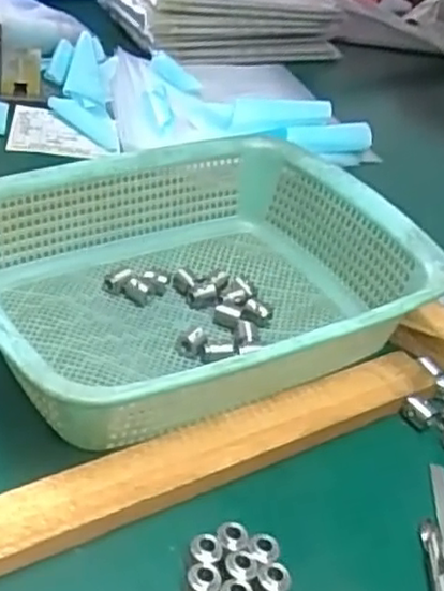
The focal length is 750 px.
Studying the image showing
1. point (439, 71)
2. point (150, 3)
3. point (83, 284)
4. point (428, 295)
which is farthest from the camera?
point (439, 71)

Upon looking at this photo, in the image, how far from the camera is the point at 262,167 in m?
0.60

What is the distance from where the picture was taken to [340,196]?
1.853 ft

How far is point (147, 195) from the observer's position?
1.899ft

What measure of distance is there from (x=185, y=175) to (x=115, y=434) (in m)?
0.25

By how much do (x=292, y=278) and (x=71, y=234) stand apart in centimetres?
17.2

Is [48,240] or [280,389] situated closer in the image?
[280,389]

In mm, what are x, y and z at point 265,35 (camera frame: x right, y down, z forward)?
(56, -336, 969)

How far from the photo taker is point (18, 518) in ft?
1.22

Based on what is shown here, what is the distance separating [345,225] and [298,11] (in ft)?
1.76

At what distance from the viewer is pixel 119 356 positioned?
0.49m

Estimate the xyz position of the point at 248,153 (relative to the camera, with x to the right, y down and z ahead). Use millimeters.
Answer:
(21, -112, 598)

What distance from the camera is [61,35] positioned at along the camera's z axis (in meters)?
0.85

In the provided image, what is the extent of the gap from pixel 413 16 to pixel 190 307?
763 millimetres

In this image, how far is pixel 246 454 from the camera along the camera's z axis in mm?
436

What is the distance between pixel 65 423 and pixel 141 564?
8.3 cm

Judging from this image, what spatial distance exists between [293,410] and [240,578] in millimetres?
121

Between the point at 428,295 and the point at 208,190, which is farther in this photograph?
the point at 208,190

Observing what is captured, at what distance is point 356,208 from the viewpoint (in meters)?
0.55

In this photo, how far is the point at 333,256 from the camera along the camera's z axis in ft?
1.91

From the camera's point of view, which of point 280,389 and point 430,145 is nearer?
point 280,389

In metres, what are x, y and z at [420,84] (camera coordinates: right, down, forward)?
(0.280, -0.300, 1.087)

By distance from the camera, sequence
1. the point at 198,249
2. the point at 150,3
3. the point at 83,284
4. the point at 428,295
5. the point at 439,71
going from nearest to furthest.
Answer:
the point at 428,295 < the point at 83,284 < the point at 198,249 < the point at 150,3 < the point at 439,71
